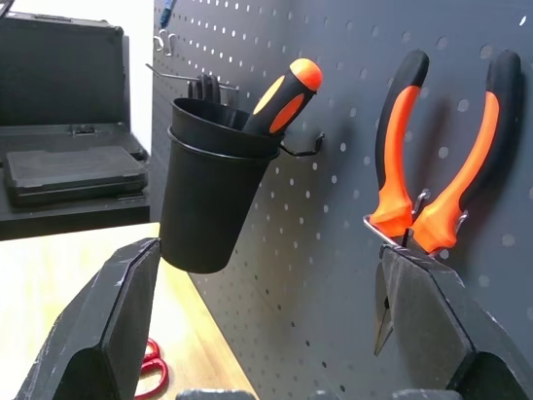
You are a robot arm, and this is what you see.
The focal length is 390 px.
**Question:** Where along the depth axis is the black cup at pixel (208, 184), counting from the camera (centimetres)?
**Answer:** Approximately 26.2 centimetres.

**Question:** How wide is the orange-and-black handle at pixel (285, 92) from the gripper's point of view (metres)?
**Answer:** The orange-and-black handle at pixel (285, 92): about 0.024 metres.

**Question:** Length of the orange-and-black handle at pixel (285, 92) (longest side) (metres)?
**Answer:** Roughly 0.053 metres.

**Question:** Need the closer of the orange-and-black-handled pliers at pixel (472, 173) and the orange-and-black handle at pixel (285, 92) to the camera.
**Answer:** the orange-and-black-handled pliers

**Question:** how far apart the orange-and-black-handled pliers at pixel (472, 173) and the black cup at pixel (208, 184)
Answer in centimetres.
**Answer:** Just about 15.5 centimetres.

